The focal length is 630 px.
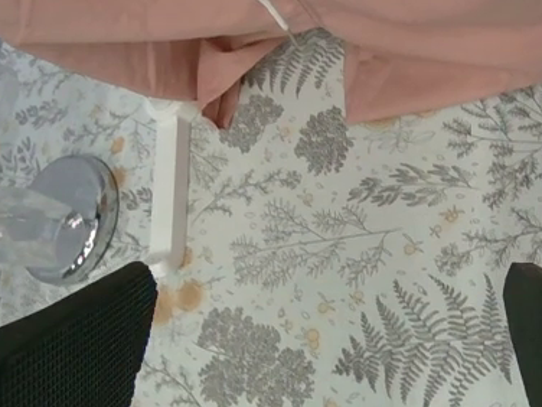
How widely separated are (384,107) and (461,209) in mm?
108

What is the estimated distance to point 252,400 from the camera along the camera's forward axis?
53.6 centimetres

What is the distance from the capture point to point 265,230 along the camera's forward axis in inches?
22.40

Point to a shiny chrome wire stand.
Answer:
(77, 212)

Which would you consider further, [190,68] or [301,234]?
[190,68]

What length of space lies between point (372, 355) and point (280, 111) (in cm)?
24.2

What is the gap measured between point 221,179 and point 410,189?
19.9 cm

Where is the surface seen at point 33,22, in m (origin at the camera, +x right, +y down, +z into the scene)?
(-0.166, -0.128, 0.457)

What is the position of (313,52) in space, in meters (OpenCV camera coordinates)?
(0.041, -0.142, 0.584)

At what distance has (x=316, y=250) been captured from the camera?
533mm

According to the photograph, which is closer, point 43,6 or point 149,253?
point 43,6

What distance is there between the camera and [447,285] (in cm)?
45.9

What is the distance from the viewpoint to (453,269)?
0.46 metres

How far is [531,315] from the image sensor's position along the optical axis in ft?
0.42

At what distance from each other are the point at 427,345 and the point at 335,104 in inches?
8.91

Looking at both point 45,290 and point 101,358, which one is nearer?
point 101,358

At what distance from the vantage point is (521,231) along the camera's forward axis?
0.44m

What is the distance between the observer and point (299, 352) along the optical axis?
0.52 meters
